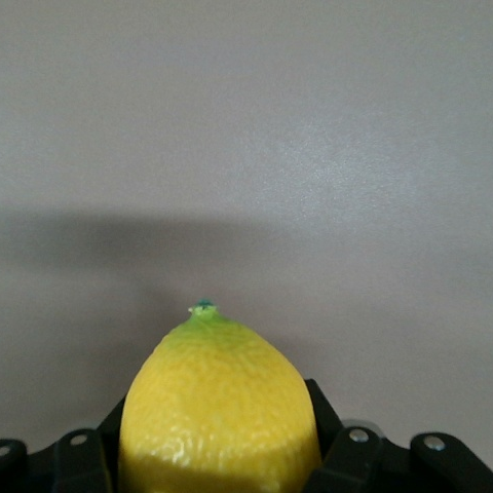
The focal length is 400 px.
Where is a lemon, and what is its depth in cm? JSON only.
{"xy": [218, 418], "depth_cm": 9.8}
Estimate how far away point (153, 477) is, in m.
0.10
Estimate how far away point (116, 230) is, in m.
0.22
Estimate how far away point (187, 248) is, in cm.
21.9
